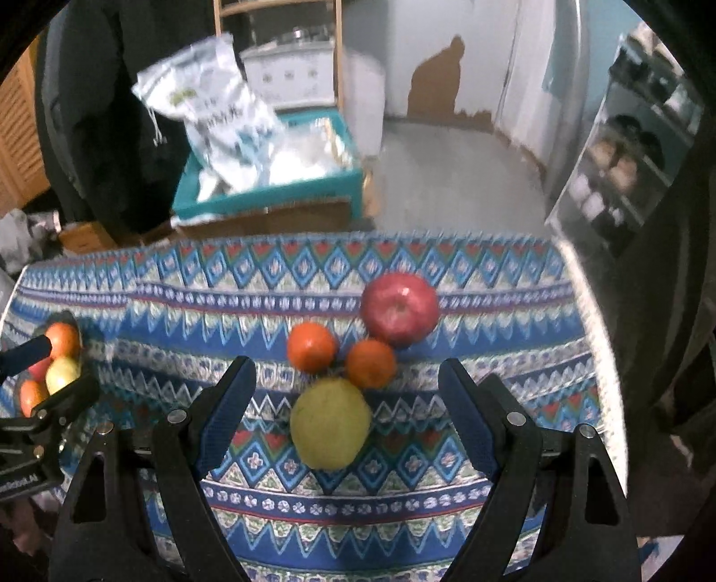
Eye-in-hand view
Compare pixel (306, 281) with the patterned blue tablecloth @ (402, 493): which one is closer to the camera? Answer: patterned blue tablecloth @ (402, 493)
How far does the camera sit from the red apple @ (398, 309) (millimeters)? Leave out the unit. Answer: 231
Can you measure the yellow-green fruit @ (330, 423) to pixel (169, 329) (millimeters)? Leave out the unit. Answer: 208
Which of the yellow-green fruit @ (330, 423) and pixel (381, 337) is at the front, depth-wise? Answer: yellow-green fruit @ (330, 423)
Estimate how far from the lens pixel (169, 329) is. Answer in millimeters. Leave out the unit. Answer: 260
